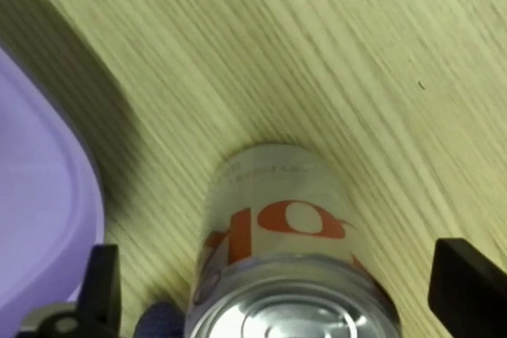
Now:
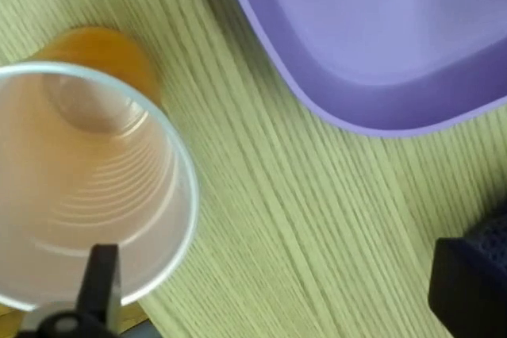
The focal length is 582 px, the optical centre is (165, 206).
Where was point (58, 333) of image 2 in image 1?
on the gripper
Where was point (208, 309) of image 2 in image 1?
out of view
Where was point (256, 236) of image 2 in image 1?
out of view
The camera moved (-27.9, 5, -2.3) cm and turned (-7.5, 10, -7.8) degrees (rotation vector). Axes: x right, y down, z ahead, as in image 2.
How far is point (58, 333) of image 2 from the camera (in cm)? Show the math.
Same point in image 1: it moves with the camera, so can't triangulate
Estimated depth: about 11.2 cm
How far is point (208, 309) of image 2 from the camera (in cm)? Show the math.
Same point in image 1: out of view, so can't triangulate
Estimated depth: about 35.5 cm
